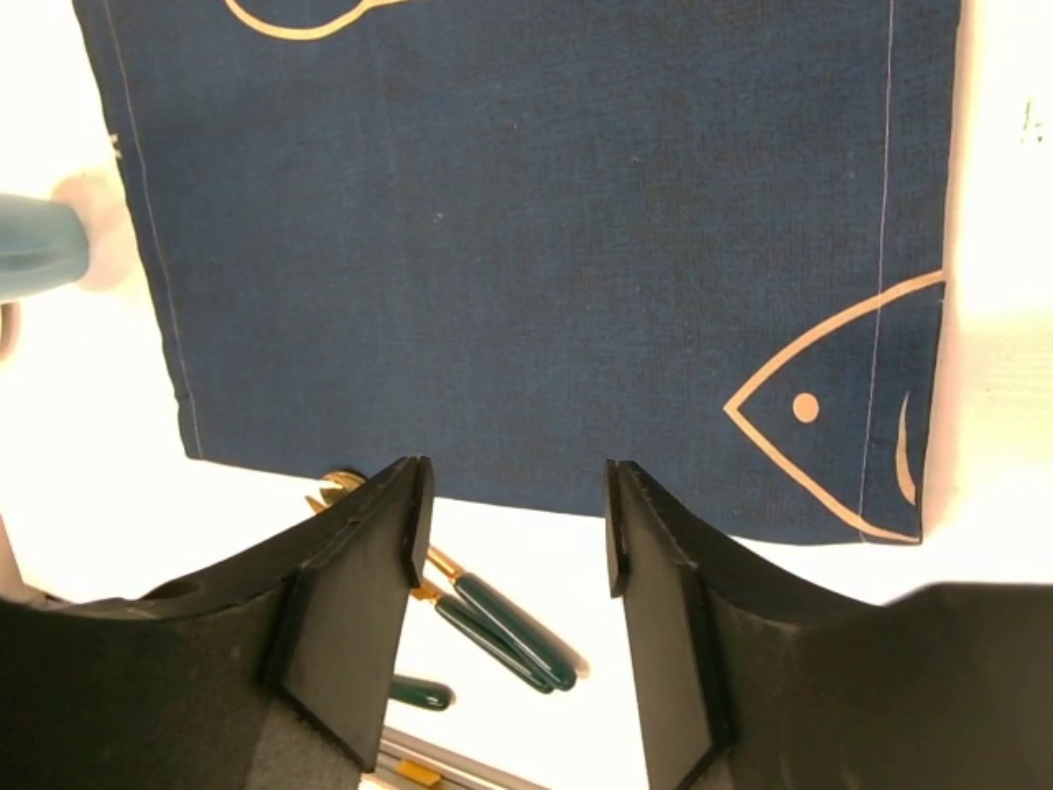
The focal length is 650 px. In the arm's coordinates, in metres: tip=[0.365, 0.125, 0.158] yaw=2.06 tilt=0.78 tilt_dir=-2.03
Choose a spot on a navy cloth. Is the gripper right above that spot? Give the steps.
Navy cloth: pixel (520, 242)
Where the gripper would land: (698, 362)
Error right in the picture ≈ -0.083 m
Error up in the picture ≈ 0.046 m
Picture right, in the arm's axes = (cos(yaw), sin(yaw)) = (cos(2.06), sin(2.06)) = (-0.470, 0.883)
Picture up, in the arm's axes = (-sin(yaw), cos(yaw)) = (-0.883, -0.470)
Move = error right × picture right + error up × picture up = -0.083 × (-0.470, 0.883) + 0.046 × (-0.883, -0.470) = (-0.002, -0.095) m
New position = tip + move = (0.365, 0.125) + (-0.002, -0.095) = (0.363, 0.030) m
Distance to move = √((-0.002)² + (-0.095)²) = 0.095 m
Lined up (within 0.02 m)? 0.095 ≥ 0.02, so no
